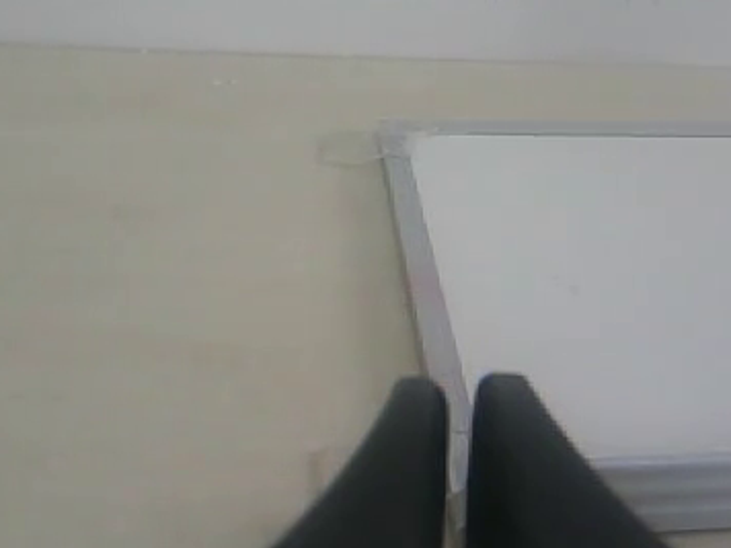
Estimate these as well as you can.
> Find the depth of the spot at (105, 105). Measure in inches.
23.8 in
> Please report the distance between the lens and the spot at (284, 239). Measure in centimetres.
48.7 cm
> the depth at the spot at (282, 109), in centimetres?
61.1 cm
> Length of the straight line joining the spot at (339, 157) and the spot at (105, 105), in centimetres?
14.6 cm
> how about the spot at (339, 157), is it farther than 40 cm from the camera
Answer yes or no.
yes
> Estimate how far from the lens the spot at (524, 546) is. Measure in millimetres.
79 mm
